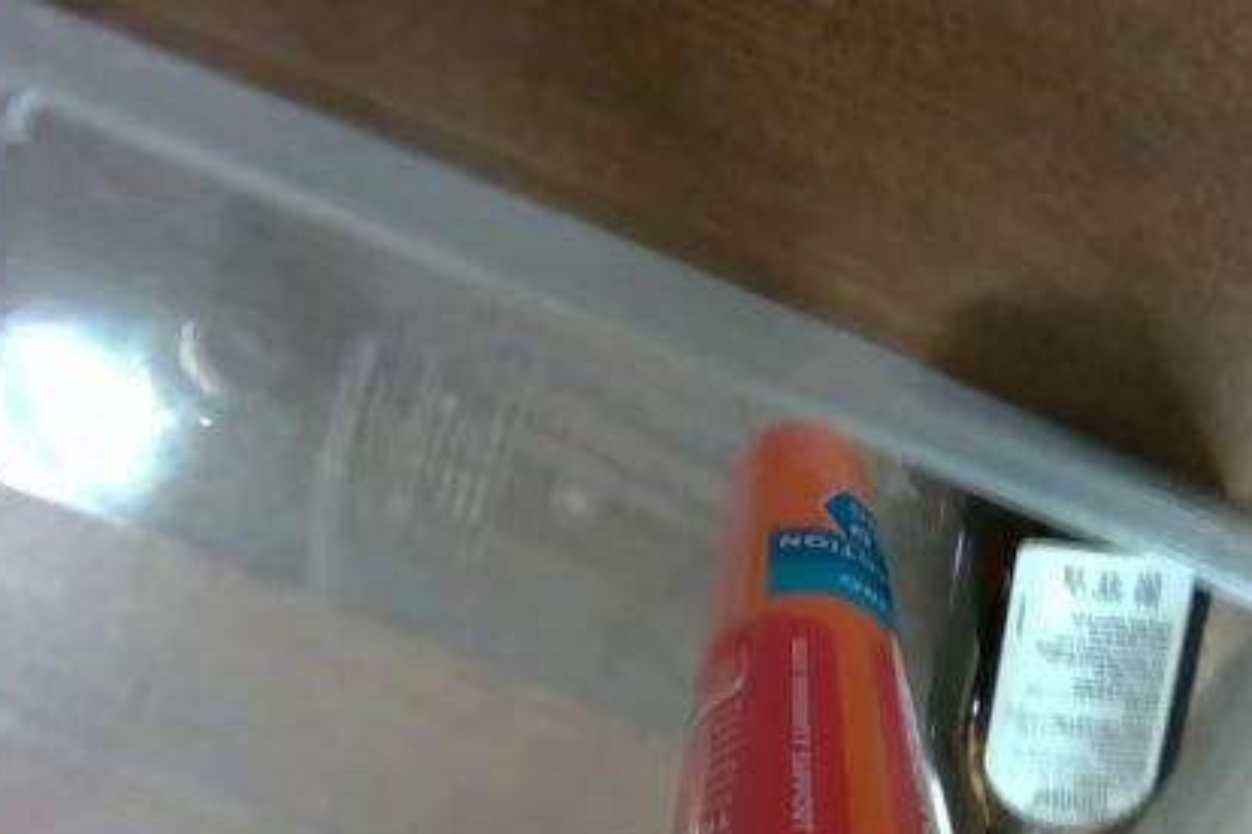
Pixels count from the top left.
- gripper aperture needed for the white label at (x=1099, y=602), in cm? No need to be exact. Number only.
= 4
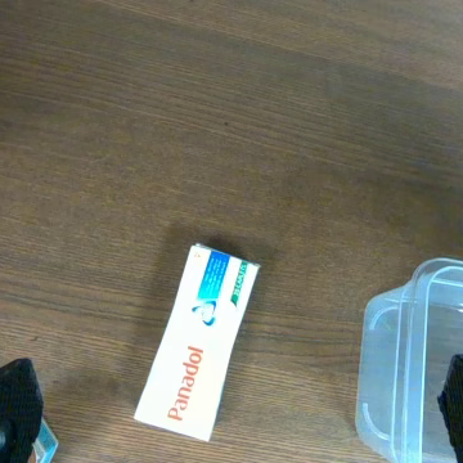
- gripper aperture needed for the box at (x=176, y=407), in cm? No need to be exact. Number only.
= 5
